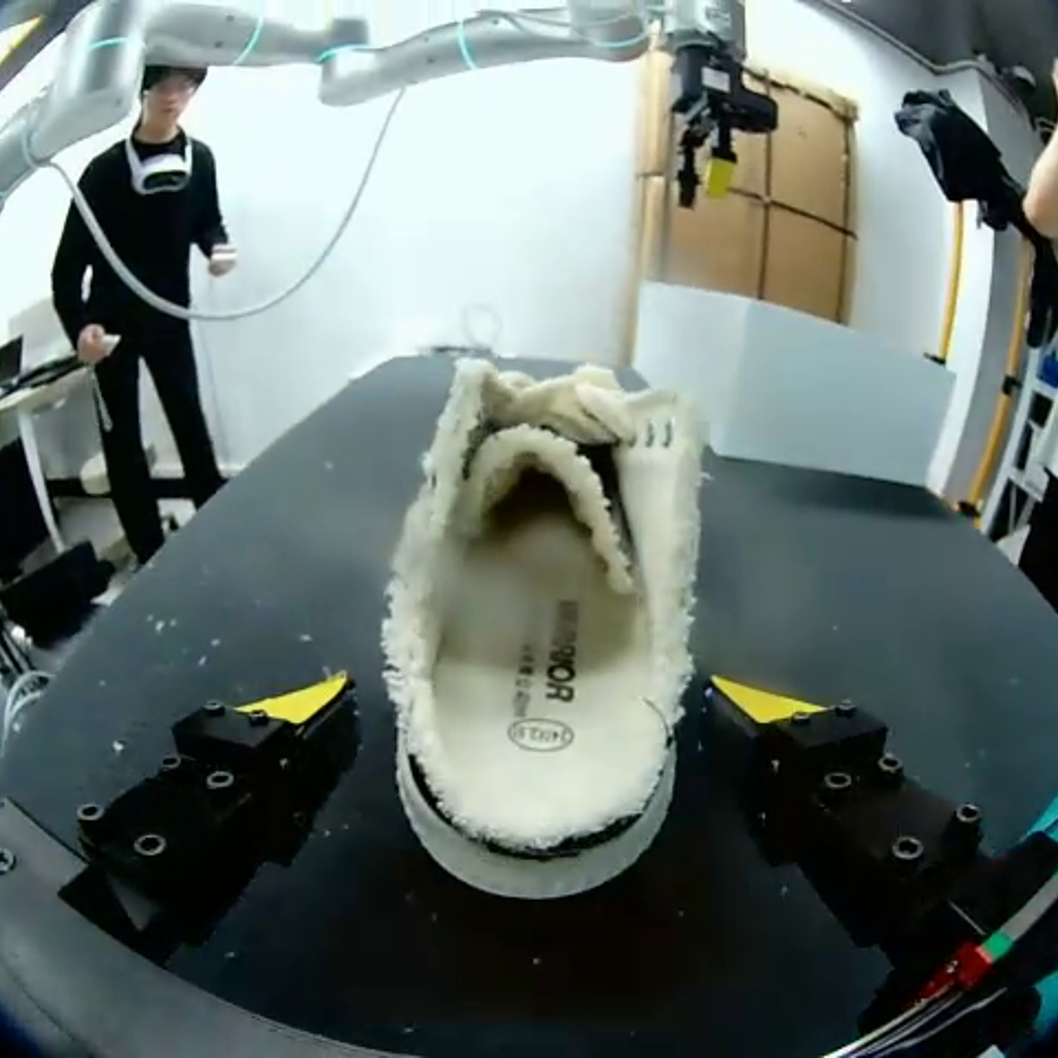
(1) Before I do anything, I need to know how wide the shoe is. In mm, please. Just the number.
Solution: 75
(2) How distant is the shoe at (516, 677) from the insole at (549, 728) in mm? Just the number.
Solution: 21
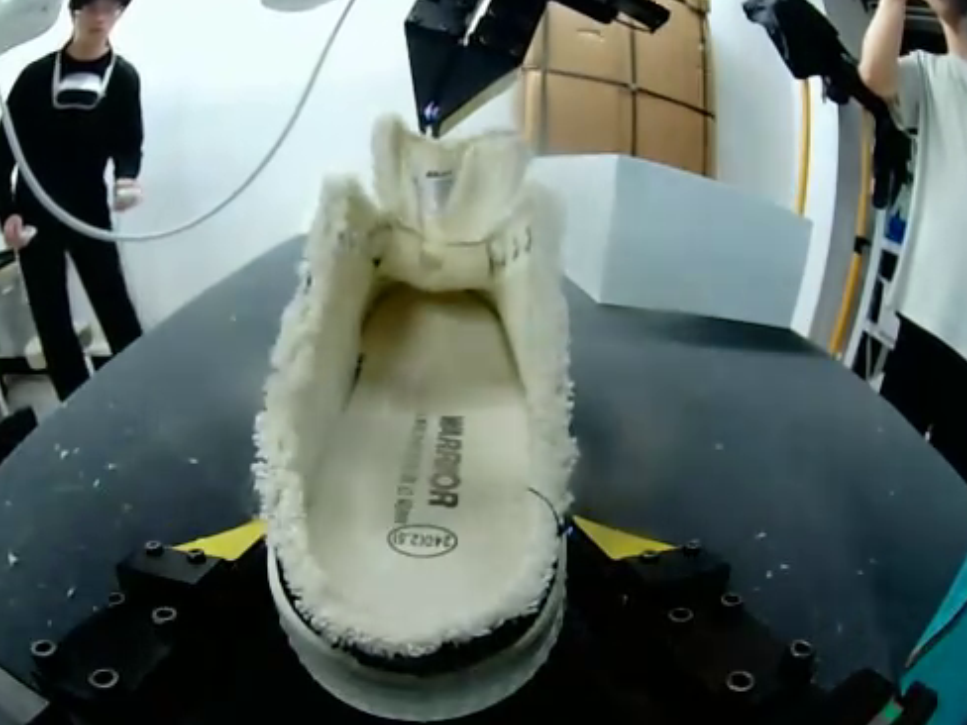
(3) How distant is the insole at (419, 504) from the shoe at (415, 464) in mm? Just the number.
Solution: 17
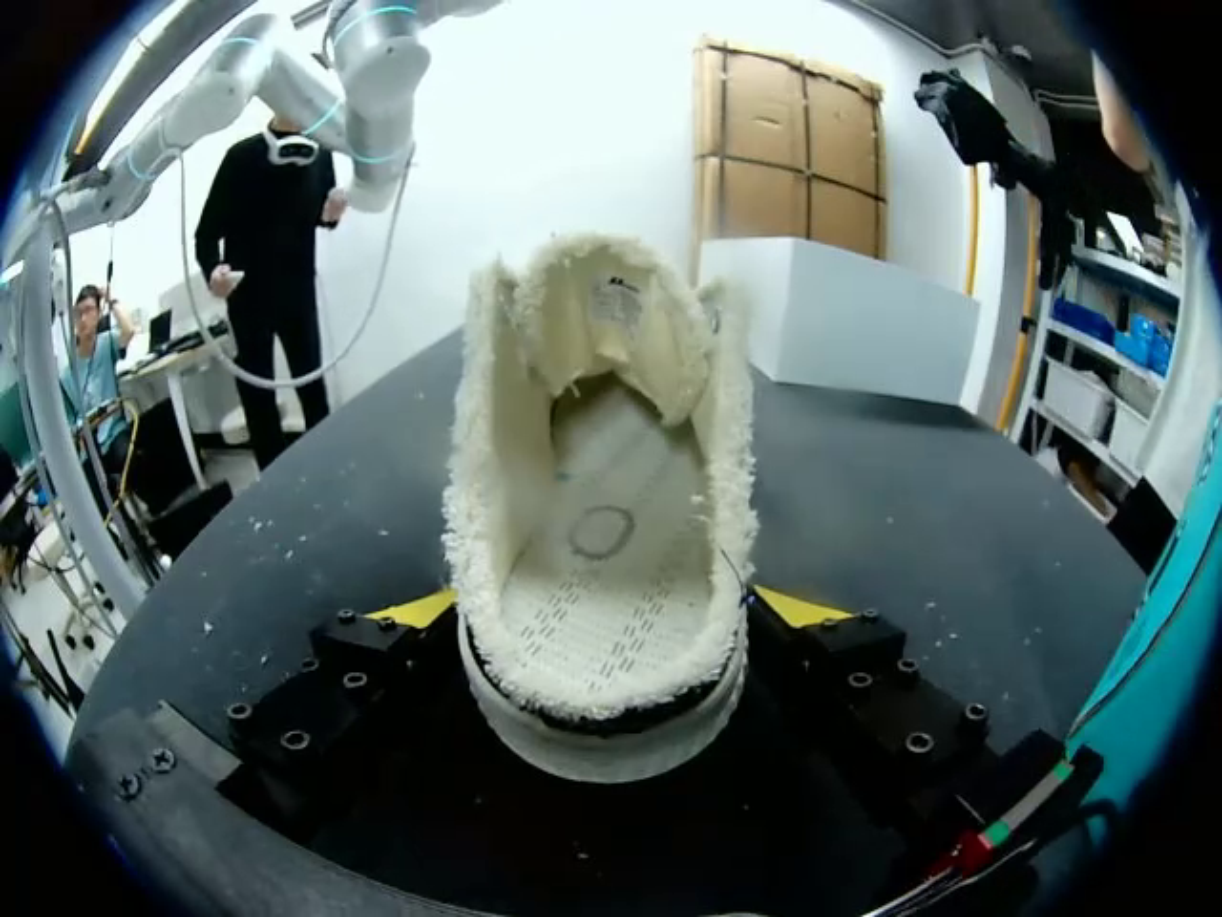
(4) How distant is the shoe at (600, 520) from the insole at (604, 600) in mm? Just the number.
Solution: 42
